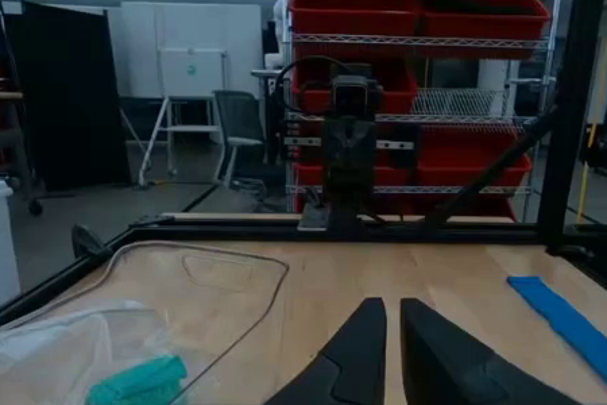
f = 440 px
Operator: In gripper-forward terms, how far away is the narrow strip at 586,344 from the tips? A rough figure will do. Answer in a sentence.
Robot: In the gripper's forward direction, the gap from the tips to the narrow strip at 586,344 measures 11 in.
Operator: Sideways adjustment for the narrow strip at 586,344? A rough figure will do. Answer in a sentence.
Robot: The lateral shift required before the jaws line up with the narrow strip at 586,344 is 9 in to the right.
